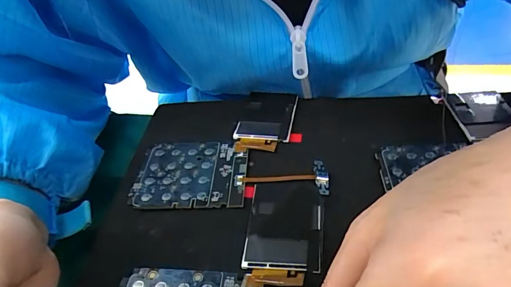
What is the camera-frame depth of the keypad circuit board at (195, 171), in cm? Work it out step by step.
Opposite edges: (130, 188), (244, 185)
True span across the view: about 8.0 cm
Span in pixels = sqrt((244 - 130)^2 + (188 - 185)^2) = 114 px
Focal length: about 360 px
Depth = focal length * true span / span in pixels = 360 * 8.0 / 114 = 25.3 cm
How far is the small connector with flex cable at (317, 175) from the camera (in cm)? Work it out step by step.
Opposite edges: (237, 176), (329, 188)
True span across the view: about 6.3 cm
Span in pixels = sqrt((329 - 237)^2 + (188 - 176)^2) = 93 px
Depth = focal length * true span / span in pixels = 360 * 6.3 / 93 = 24.4 cm
